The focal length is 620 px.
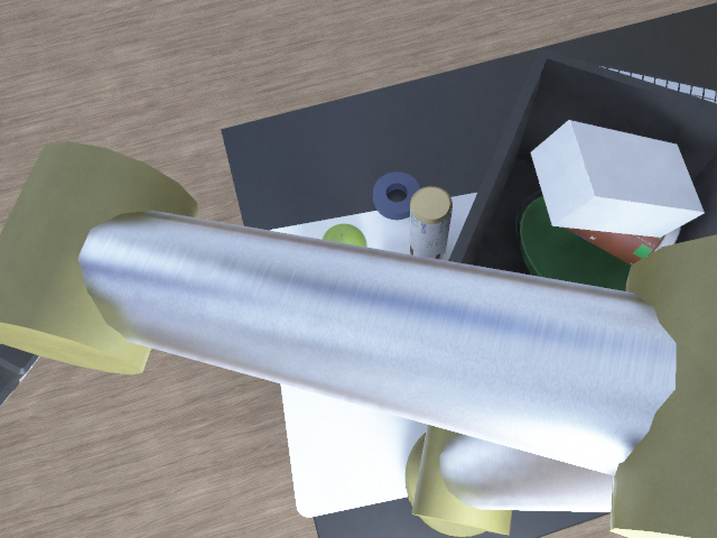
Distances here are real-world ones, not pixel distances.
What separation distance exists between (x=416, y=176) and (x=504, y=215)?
14.6cm

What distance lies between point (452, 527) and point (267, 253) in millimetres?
534

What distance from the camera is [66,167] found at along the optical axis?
0.361 m

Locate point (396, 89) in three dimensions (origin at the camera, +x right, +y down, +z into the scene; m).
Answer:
(0.061, -0.290, 1.006)

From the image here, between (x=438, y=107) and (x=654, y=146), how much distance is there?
1.276 feet

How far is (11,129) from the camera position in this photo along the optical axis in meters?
1.780

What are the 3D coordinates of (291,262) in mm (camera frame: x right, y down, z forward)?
(-31, -3, 300)

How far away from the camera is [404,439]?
79.4 cm

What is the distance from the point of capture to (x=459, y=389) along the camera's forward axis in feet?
0.837

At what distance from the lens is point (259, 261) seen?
11.98 inches

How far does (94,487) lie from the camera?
1.395 m

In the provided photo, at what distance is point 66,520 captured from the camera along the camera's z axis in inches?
54.03

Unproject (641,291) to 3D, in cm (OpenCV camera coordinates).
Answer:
(11.8, 1.0, 25.4)

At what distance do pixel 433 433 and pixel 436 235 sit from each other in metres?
0.264

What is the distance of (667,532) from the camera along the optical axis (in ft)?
0.666

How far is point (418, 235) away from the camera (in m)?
0.808
